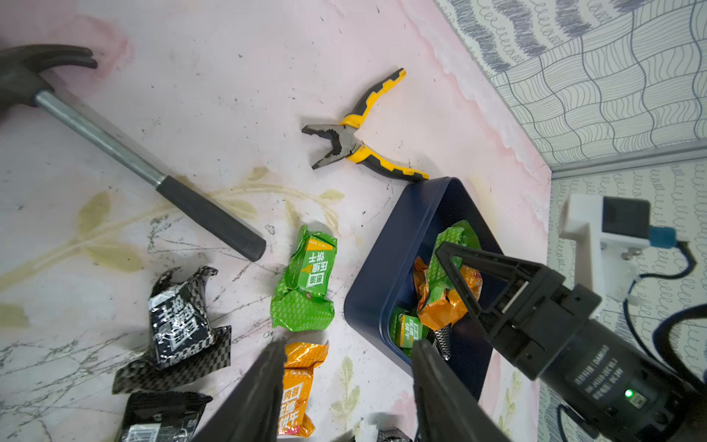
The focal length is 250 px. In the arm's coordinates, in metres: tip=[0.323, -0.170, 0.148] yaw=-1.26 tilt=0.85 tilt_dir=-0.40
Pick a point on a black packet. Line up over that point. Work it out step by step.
Black packet: at (160, 418)
Spot straight below the gripper: (251, 302)
Offset right in the picture ≈ -0.054 m
Offset up in the picture ≈ -0.055 m
Picture right, in the arm's axes = (cos(yaw), sin(yaw)) = (cos(-1.26), sin(-1.26)) = (0.306, -0.952)
Picture up, in the arm's axes = (-sin(yaw), cos(yaw)) = (0.952, 0.306)
Move = offset right × picture right + offset up × picture up = -0.054 × (0.306, -0.952) + (-0.055) × (0.952, 0.306) = (-0.069, 0.035) m
New position = tip + move = (0.323, -0.170) + (-0.069, 0.035) = (0.254, -0.135) m
Length of the move = √((-0.069)² + 0.035²) = 0.077 m
Lined up before moving (within 0.02 m)? 0.077 ≥ 0.02, so no
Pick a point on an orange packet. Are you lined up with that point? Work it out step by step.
Orange packet: at (305, 355)
Spot straight below the gripper: (251, 302)
Offset right in the picture ≈ 0.039 m
Offset up in the picture ≈ -0.041 m
Picture right, in the arm's axes = (cos(yaw), sin(yaw)) = (cos(-1.26), sin(-1.26)) = (0.306, -0.952)
Picture up, in the arm's axes = (-sin(yaw), cos(yaw)) = (0.952, 0.306)
Move = offset right × picture right + offset up × picture up = 0.039 × (0.306, -0.952) + (-0.041) × (0.952, 0.306) = (-0.027, -0.050) m
New position = tip + move = (0.323, -0.170) + (-0.027, -0.050) = (0.296, -0.220) m
Length of the move = √((-0.027)² + (-0.050)²) = 0.057 m
Lined up (within 0.02 m)? 0.057 ≥ 0.02, so no
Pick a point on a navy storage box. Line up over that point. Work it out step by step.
Navy storage box: at (435, 203)
Spot straight below the gripper: (251, 302)
Offset right in the picture ≈ 0.159 m
Offset up in the picture ≈ 0.082 m
Picture right, in the arm's axes = (cos(yaw), sin(yaw)) = (cos(-1.26), sin(-1.26)) = (0.306, -0.952)
Picture up, in the arm's axes = (-sin(yaw), cos(yaw)) = (0.952, 0.306)
Move = offset right × picture right + offset up × picture up = 0.159 × (0.306, -0.952) + 0.082 × (0.952, 0.306) = (0.127, -0.126) m
New position = tip + move = (0.323, -0.170) + (0.127, -0.126) = (0.450, -0.296) m
Length of the move = √(0.127² + (-0.126)²) = 0.179 m
Lined up before moving (within 0.02 m)? 0.179 ≥ 0.02, so no
